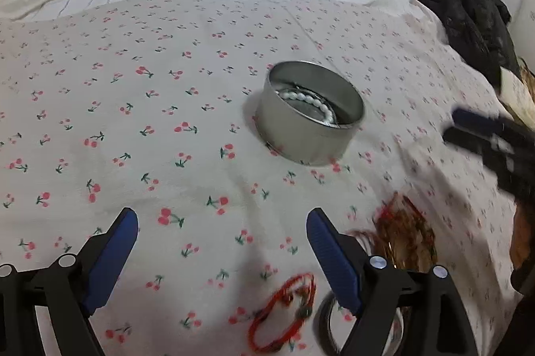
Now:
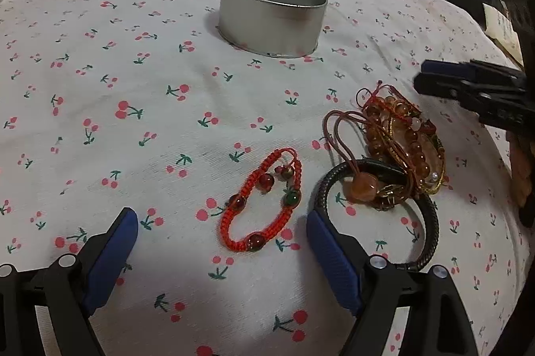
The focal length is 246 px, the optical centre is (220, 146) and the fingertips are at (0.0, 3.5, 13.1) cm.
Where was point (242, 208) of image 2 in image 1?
[265, 319]
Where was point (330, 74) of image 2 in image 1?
[354, 187]
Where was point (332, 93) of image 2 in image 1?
[353, 211]
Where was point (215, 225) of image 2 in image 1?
[244, 332]
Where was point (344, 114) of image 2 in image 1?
[360, 233]
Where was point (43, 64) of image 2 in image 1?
[75, 136]
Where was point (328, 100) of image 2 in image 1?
[348, 219]
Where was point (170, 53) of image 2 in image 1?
[211, 158]
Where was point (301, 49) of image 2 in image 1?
[332, 156]
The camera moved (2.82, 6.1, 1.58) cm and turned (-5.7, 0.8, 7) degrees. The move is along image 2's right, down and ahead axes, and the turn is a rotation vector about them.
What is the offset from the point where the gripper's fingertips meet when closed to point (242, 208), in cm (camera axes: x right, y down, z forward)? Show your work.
Same point in image 1: (265, 319)
Lens distortion: too large to triangulate
Estimated depth ≈ 11.9 cm
Right of the camera = (x - centre x) · depth / focal length = (242 - 220) · 11.9 / 246 = 1.1 cm
Down from the camera = (y - centre y) · depth / focal length = (208 - 146) · 11.9 / 246 = 3.0 cm
From the fingertips = (right, down, depth) - fingertips = (1.1, 3.0, 11.9) - (0.0, 3.5, 13.1) = (1.1, -0.5, -1.2) cm
If I closed now, would that point be between the fingertips? yes
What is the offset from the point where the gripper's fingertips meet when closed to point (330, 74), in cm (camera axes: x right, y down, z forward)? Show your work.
Same point in image 1: (354, 187)
Lens distortion: too large to triangulate
Estimated depth ≈ 18.0 cm
Right of the camera ≈ 9.0 cm
Down from the camera ≈ -5.9 cm
From the fingertips = (right, down, depth) - fingertips = (9.0, -5.9, 18.0) - (0.0, 3.5, 13.1) = (9.0, -9.4, 4.9) cm
If I closed now, would that point be between the fingertips? no
